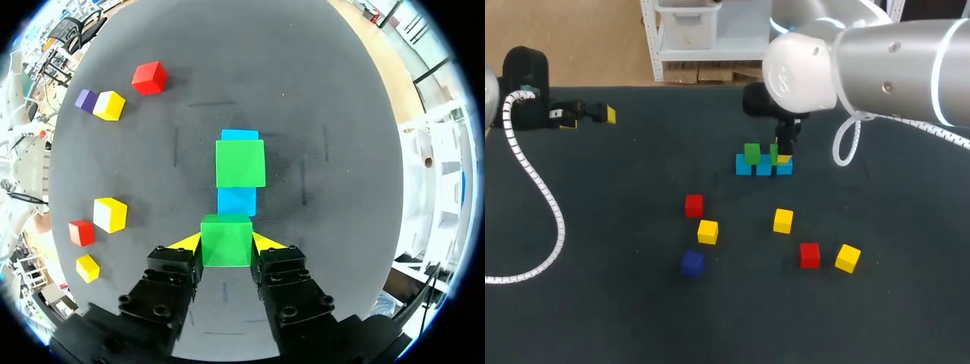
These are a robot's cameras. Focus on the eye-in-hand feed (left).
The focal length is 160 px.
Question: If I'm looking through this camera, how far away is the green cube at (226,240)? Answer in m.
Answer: around 0.093 metres

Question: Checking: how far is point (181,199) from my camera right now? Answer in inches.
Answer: around 6.1 inches

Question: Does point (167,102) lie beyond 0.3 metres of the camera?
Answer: nope

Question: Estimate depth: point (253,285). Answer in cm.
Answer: around 14.8 centimetres

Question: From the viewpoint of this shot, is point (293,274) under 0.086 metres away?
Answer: yep

